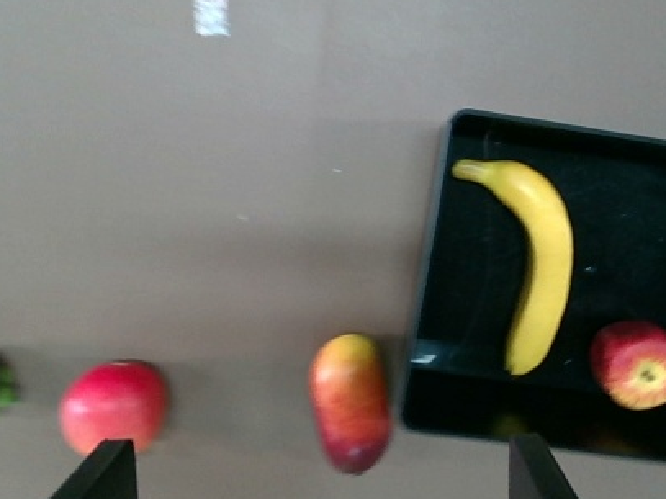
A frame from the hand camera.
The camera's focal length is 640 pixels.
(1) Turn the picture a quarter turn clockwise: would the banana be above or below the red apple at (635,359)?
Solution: above
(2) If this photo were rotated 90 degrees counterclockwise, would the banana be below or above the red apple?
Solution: below
